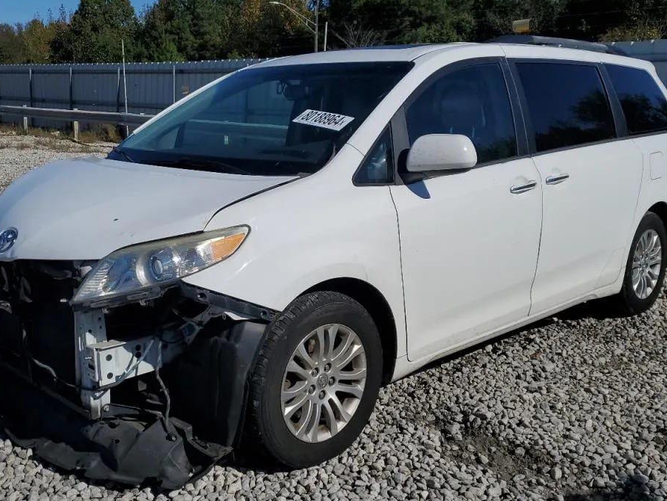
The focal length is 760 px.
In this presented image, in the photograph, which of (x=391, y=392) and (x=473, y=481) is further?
(x=391, y=392)

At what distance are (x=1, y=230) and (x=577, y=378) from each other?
335 cm

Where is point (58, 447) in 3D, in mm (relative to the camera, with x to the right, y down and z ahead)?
(-1226, 878, 3397)

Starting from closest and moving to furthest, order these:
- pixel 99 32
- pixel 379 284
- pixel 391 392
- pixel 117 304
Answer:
pixel 117 304, pixel 379 284, pixel 391 392, pixel 99 32

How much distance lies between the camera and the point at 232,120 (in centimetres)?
440

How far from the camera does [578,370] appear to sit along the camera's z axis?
15.7ft

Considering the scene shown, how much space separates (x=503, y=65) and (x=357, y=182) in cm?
150

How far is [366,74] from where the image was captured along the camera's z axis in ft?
13.5

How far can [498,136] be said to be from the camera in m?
4.36

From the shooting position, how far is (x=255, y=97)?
465 centimetres

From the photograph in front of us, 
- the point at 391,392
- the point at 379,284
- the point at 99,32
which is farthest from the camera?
the point at 99,32

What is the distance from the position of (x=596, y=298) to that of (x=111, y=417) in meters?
3.65

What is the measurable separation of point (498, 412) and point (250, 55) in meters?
65.2

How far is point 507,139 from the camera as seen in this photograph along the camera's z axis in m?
4.40

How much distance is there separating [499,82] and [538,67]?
0.47 m

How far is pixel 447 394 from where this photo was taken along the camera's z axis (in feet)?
14.4

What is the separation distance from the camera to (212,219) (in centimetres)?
316

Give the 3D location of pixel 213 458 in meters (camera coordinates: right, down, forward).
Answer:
(-0.50, 0.86, 3.15)

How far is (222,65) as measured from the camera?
21676mm

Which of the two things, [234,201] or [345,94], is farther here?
[345,94]

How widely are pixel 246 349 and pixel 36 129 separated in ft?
73.6

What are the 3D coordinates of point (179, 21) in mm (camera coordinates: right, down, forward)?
(-14669, -21791, 72587)
